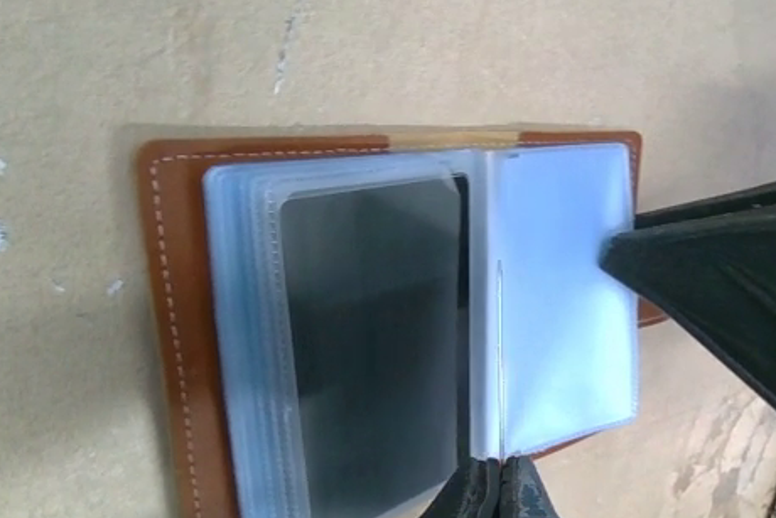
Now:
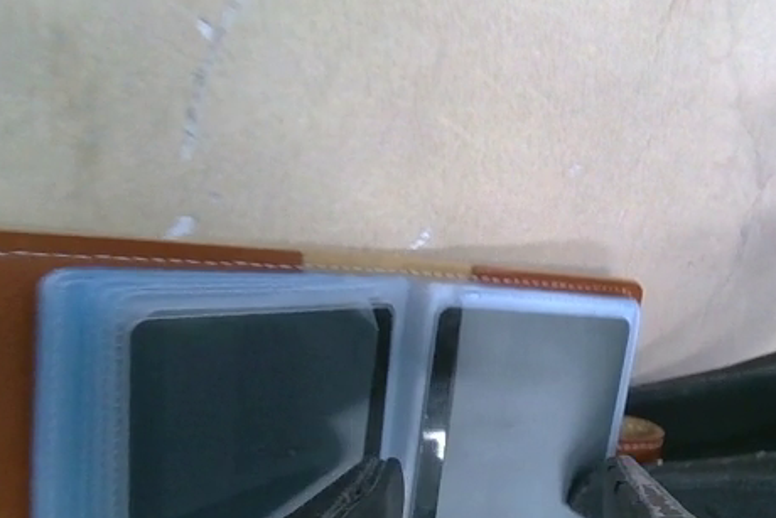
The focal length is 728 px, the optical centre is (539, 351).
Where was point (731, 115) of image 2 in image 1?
[734, 80]
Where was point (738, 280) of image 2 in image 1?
hidden
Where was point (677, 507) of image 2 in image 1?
on the gripper
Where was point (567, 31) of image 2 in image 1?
out of view
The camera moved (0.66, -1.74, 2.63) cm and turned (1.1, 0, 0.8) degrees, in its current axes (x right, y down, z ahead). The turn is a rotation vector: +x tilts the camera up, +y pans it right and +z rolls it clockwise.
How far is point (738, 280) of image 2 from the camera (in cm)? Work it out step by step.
Match in image 1: hidden, so can't triangulate
Depth ≈ 28.3 cm
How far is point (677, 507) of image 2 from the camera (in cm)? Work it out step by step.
Match in image 1: it moves with the camera, so can't triangulate
Depth ≈ 11.2 cm
